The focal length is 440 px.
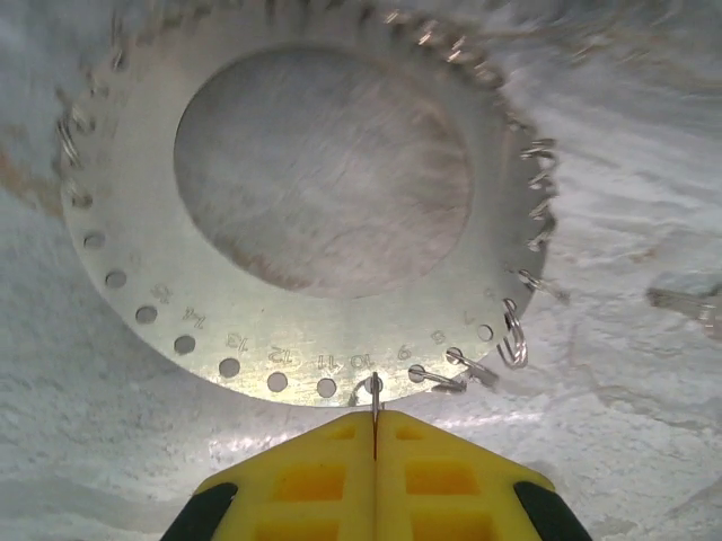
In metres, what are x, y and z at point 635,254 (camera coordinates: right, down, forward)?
(0.114, -0.007, 0.186)

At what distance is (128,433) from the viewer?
149mm

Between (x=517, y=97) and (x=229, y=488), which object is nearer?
(x=229, y=488)

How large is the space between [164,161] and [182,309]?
0.050 metres

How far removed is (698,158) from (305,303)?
0.179 m

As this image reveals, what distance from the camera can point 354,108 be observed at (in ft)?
0.524

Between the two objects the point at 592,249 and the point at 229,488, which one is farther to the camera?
the point at 592,249

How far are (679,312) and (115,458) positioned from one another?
0.757 feet

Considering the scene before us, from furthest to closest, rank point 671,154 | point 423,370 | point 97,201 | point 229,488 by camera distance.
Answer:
point 671,154
point 423,370
point 97,201
point 229,488

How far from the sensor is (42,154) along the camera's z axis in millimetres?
141

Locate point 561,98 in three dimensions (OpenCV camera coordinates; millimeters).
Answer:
(78, -69, 176)

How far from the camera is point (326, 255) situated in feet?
0.525

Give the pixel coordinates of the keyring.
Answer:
(124,254)

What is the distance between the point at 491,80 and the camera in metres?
0.169

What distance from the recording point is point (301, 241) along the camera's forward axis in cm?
15.8

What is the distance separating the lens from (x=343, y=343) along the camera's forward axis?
16.0cm

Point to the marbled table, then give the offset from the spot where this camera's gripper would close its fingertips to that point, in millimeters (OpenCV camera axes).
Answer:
(632, 451), offset (114, 43, 97)

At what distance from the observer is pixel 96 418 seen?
14.7cm

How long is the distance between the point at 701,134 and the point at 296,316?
0.188 metres
